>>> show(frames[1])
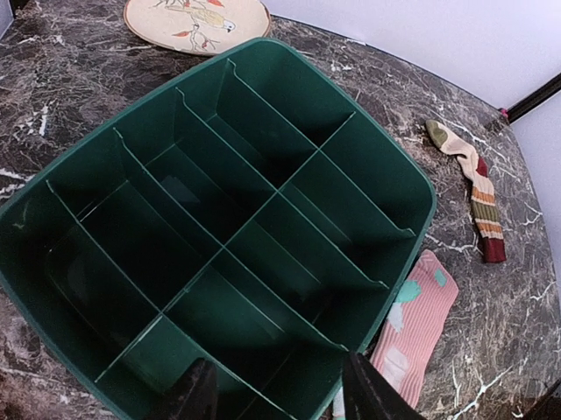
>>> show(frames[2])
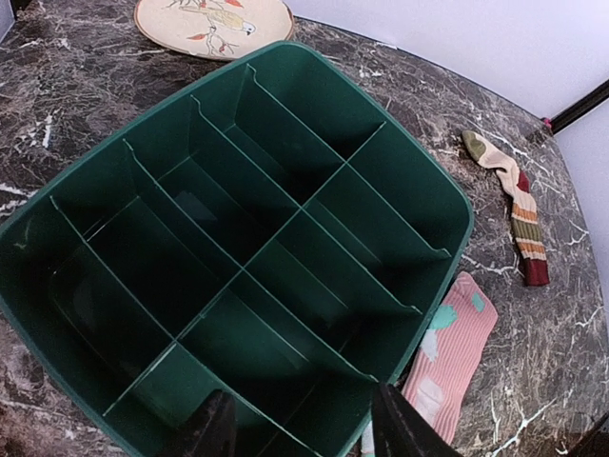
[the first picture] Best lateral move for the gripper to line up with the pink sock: right.
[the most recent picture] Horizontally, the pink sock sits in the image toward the right.
